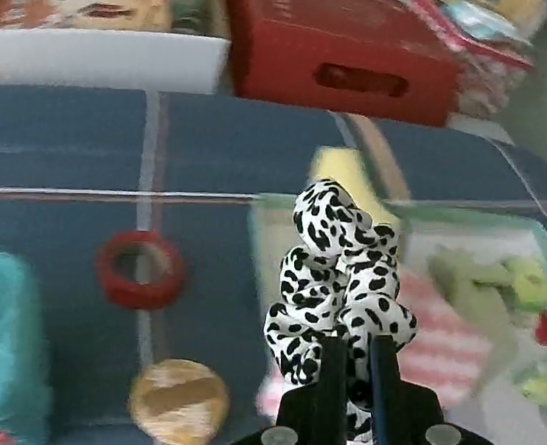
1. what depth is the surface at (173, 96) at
17.5 inches
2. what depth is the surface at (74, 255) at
11.5 inches
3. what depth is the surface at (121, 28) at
18.8 inches
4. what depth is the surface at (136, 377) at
9.8 inches
